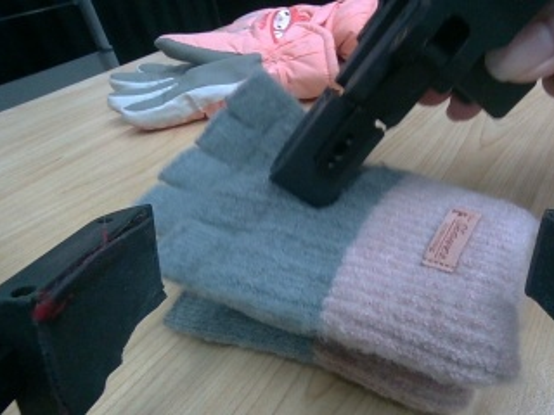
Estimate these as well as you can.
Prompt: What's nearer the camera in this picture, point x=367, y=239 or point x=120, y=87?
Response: point x=367, y=239

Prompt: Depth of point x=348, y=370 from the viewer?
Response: about 12.3 cm

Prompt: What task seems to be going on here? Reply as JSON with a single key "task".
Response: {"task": "handling gloves on a table"}

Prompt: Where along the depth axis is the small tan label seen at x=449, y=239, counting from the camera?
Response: about 11.5 cm

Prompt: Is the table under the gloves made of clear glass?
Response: No, the tabletop has a light wood-grain surface.

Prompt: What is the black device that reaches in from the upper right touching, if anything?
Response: A blue-grey and pink knitted glove

